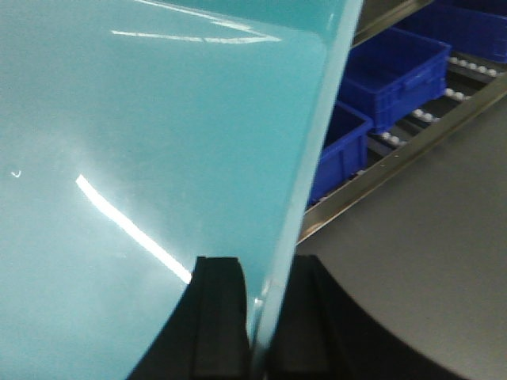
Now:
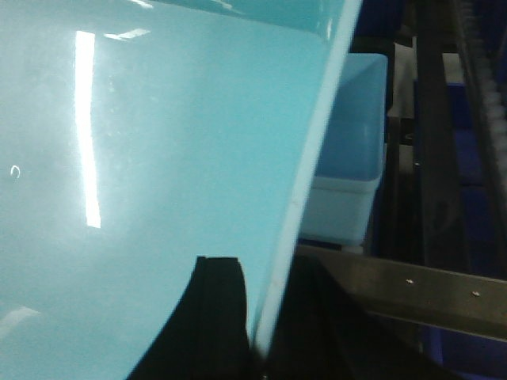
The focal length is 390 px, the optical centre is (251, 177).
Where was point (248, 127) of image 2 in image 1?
[248, 127]
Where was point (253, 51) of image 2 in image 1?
[254, 51]
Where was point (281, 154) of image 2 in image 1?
[282, 154]
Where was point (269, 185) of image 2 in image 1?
[270, 185]
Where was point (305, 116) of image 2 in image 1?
[305, 116]
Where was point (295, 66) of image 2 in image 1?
[296, 66]
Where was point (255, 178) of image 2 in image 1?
[255, 178]
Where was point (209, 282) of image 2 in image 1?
on the gripper
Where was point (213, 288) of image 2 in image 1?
on the gripper
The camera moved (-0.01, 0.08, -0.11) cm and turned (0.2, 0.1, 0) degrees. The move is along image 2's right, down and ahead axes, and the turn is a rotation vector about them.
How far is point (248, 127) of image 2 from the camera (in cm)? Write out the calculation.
Match in image 1: (248, 127)
Lens distortion: small
Corrected for the turn = (248, 127) rotated by (-0.2, -0.1, 0) degrees = (247, 128)
Disparity in x = 247 − 248 = -1 px, too small to triangulate
Depth ≈ 21.0 cm
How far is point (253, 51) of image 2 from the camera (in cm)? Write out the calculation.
Match in image 1: (254, 51)
Lens distortion: small
Corrected for the turn = (254, 51) rotated by (-0.2, -0.1, 0) degrees = (253, 53)
Disparity in y = 53 − 51 = 2 px, too small to triangulate
Depth ≈ 21.4 cm
